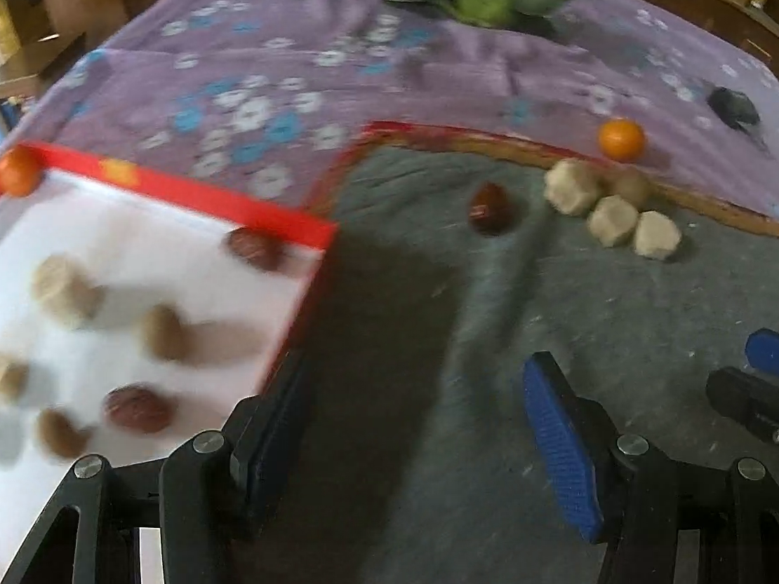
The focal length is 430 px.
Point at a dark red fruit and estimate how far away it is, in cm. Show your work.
Position in the image: (489, 211)
Endpoints: (474, 194), (509, 229)
Span in the image = √((509 - 474)² + (229 - 194)²) = 49 px
Real span ≈ 2.5 cm
Distance = focal length · real span / span in the image = 430 · 2.5 / 49 = 21.9 cm
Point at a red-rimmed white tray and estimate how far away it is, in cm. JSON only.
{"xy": [283, 216], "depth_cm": 17.6}
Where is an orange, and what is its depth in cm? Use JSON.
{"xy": [622, 141], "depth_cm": 25.4}
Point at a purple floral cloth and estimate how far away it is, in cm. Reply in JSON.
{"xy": [283, 94], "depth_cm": 27.4}
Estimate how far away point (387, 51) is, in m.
0.320
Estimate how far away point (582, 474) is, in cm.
7.1
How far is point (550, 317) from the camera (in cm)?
19.3
